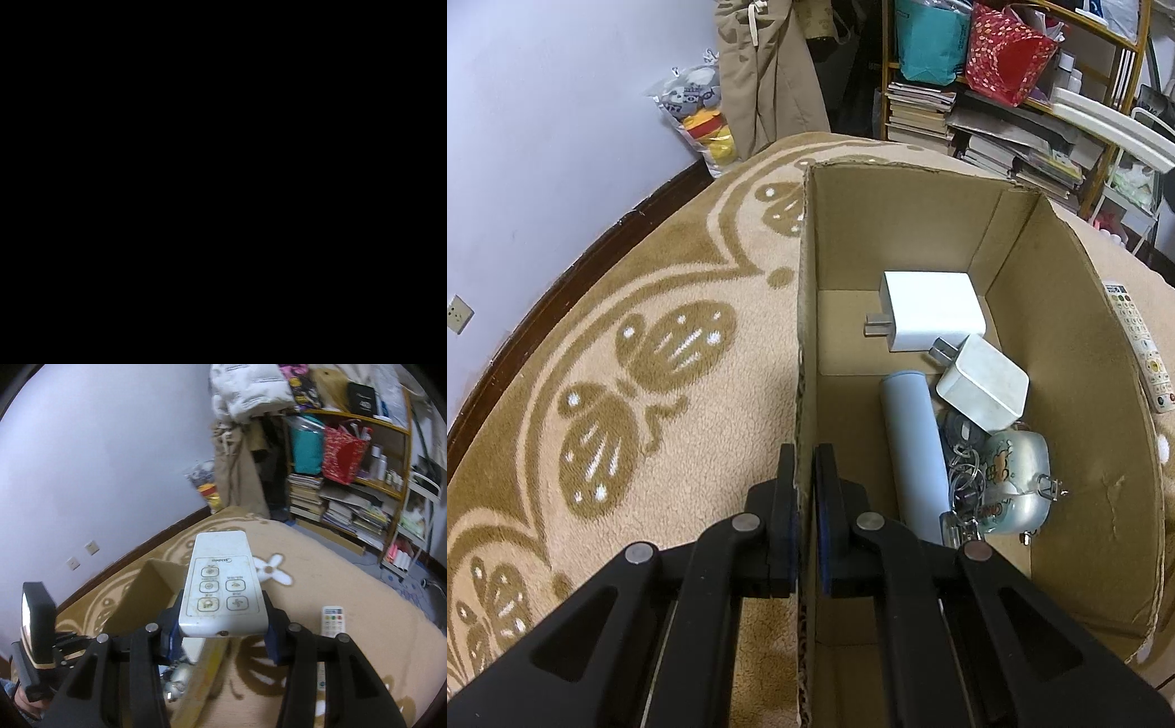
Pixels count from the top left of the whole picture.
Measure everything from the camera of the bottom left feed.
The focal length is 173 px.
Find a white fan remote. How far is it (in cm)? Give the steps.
Position in the image: (223, 585)
Endpoints: (184, 586), (259, 582)
Span in the image = sqrt((259 - 184)**2 + (586 - 582)**2) = 75 px
Actual span ~ 4.9 cm
Distance = focal length * actual span / span in the image = 173 * 4.9 / 75 = 11.3 cm
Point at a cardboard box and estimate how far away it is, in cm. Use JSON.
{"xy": [157, 588], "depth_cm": 28.0}
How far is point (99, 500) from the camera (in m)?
0.875
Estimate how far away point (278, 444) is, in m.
0.929
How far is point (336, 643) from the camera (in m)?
0.061
